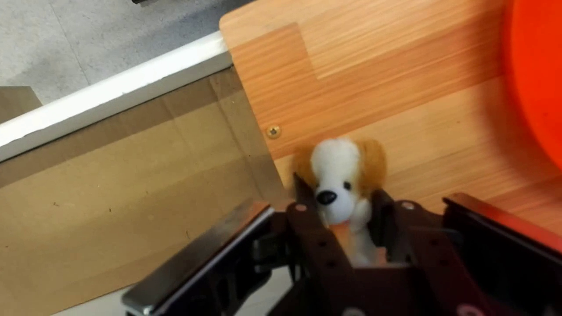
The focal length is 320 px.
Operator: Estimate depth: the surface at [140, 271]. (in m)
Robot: 0.29 m
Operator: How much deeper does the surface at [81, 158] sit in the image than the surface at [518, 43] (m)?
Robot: 0.13 m
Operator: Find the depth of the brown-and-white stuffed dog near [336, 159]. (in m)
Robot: 0.15 m
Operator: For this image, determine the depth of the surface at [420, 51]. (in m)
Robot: 0.15 m
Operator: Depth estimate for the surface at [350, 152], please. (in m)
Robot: 0.15 m
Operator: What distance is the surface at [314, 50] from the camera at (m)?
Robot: 0.15 m
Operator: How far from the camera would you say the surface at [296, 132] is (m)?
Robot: 0.16 m
